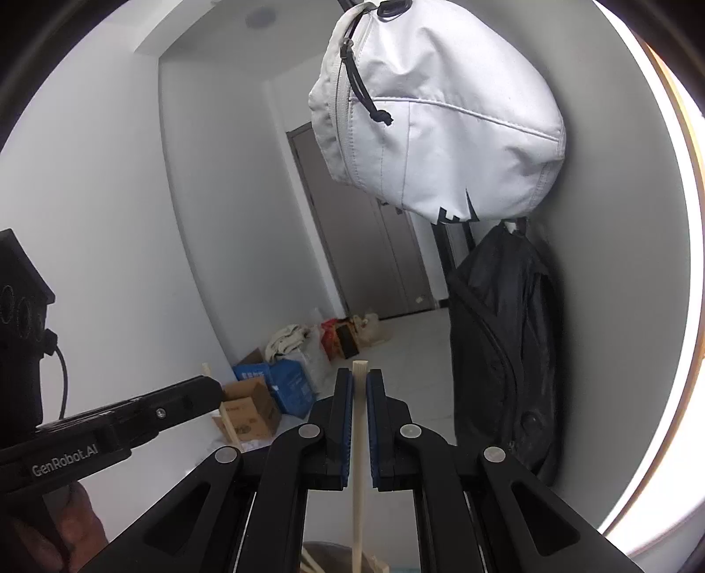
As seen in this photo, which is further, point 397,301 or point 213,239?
point 397,301

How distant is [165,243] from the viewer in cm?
103.2

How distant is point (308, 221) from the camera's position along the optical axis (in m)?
2.438

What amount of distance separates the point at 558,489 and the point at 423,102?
0.535 metres

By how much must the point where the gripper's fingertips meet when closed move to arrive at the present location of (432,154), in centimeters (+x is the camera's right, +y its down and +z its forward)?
(6.1, -16.6, 7.2)

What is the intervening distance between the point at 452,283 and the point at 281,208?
6.859ft

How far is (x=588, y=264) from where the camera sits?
0.174 m

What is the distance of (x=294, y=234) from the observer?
7.327 ft

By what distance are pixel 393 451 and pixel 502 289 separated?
24.9 centimetres

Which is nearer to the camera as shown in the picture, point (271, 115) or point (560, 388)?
point (560, 388)

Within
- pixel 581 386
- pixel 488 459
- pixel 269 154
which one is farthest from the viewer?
pixel 269 154

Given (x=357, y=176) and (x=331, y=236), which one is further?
(x=331, y=236)

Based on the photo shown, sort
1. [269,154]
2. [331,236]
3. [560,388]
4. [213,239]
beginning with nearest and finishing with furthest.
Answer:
[560,388]
[213,239]
[269,154]
[331,236]

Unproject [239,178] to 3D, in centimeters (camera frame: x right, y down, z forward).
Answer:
(-86.6, -91.8, 165.4)

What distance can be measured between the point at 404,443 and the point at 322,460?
2.5 centimetres

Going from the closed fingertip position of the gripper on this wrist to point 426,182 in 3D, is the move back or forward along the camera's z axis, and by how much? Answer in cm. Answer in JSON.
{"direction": "forward", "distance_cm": 9.4}

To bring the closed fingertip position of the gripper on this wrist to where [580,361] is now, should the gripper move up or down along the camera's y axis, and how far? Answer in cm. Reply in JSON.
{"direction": "down", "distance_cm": 2.4}

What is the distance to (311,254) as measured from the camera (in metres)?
2.465

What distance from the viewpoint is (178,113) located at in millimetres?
1087

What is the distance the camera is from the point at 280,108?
2.151m

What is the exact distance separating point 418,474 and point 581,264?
243 mm

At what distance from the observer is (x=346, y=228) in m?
2.430

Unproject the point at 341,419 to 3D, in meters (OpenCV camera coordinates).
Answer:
(-0.006, 0.037, 0.084)

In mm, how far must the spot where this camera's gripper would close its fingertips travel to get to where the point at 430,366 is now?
1460

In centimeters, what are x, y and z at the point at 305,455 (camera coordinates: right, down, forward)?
(-1.6, 4.4, 7.1)

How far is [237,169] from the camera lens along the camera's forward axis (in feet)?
5.381

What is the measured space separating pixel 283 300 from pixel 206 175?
3.435 ft
